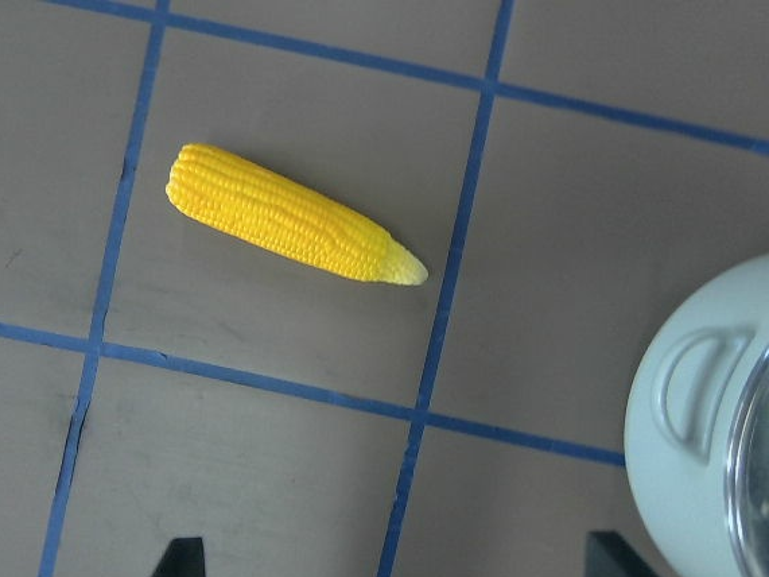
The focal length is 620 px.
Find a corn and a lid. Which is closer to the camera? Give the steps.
Corn: pixel (217, 188), depth ≈ 39.8 cm
Lid: pixel (746, 491), depth ≈ 31.5 cm
Comparison: 31.5 < 39.8
Closer: lid
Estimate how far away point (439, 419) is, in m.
0.45
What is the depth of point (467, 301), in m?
0.44
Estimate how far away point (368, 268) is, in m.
0.41
